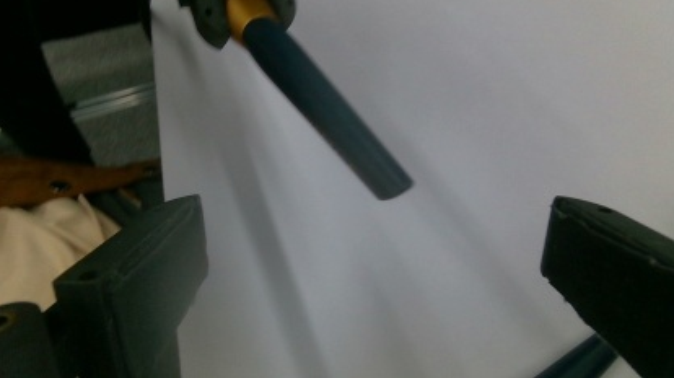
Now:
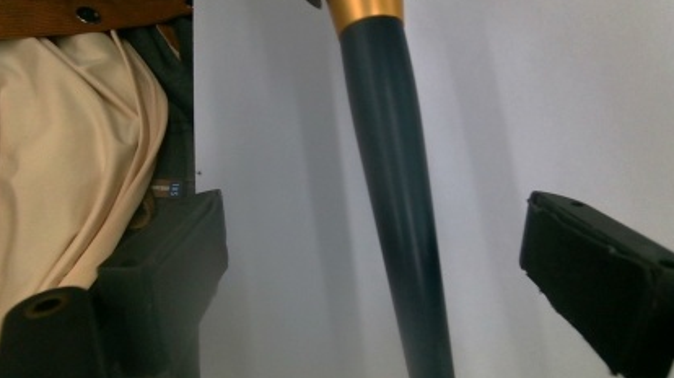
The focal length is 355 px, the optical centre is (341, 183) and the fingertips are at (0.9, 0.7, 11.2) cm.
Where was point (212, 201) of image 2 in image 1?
[189, 206]
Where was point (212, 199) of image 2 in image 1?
[189, 205]
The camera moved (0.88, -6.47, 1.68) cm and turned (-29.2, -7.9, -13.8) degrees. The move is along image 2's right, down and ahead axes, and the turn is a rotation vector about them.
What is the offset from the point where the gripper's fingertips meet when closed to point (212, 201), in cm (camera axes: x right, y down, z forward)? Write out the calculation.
Match in image 1: (189, 206)
Lens distortion: small
With the camera's turn undone = (189, 206) rotated by (29.2, 7.9, 13.8) degrees = (251, -17)
Parallax in y = -17 - 201 = -218 px
Pixels from centre = -17 - 183 = -200 px
Depth = (focal length × move down - pixels from centre × move ahead) / parallax = (355 × (-6.47) - (-200) × 1.68) / (-218) = (-2296.85 - (-336)) / (-218) = -1960.85 / (-218) = 9.0 cm
Right of the camera = (x - centre x) × depth / focal length = (212 - 341) × 9.0 / 355 = -3.3 cm
Down from the camera = (y - centre y) × depth / focal length = (201 - 183) × 9.0 / 355 = 0.5 cm
From the fingertips = (right, down, depth) - fingertips = (-3.3, 0.5, 9.0) - (0.9, 0.7, 11.2) = (-4.2, -0.2, -2.2) cm
Between the fingers? maybe
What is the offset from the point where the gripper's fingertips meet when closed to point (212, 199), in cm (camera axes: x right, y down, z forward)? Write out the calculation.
Match in image 1: (189, 205)
Lens distortion: small
With the camera's turn undone = (189, 205) rotated by (29.2, 7.9, 13.8) degrees = (251, -18)
Parallax in y = -18 - 199 = -217 px
Pixels from centre = -18 - 183 = -201 px
Depth = (focal length × move down - pixels from centre × move ahead) / parallax = (355 × (-6.47) - (-201) × 1.68) / (-217) = (-2296.85 - (-337.68)) / (-217) = -1959.17 / (-217) = 9.0 cm
Right of the camera = (x - centre x) × depth / focal length = (212 - 341) × 9.0 / 355 = -3.3 cm
Down from the camera = (y - centre y) × depth / focal length = (199 - 183) × 9.0 / 355 = 0.4 cm
From the fingertips = (right, down, depth) - fingertips = (-3.3, 0.4, 9.0) - (0.9, 0.7, 11.2) = (-4.2, -0.3, -2.2) cm
Between the fingers? maybe
